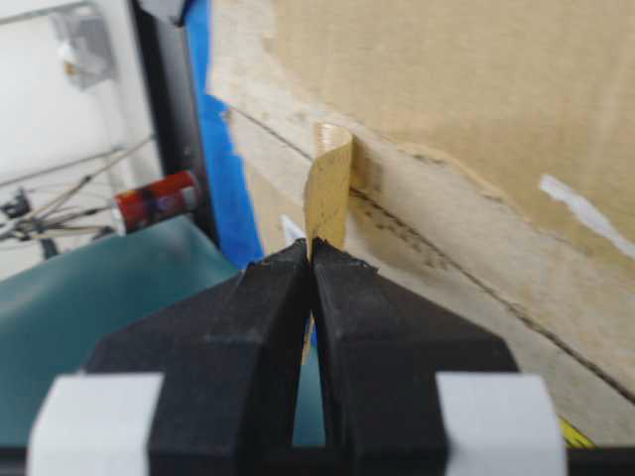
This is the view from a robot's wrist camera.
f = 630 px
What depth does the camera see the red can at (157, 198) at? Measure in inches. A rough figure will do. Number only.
32
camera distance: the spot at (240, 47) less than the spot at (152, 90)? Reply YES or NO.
YES
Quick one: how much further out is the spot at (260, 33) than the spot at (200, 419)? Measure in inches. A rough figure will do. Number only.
6
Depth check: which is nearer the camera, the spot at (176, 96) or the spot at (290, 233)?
spot at (290, 233)
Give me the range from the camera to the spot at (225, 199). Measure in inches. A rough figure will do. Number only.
28
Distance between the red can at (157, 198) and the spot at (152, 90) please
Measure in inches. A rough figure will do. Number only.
5
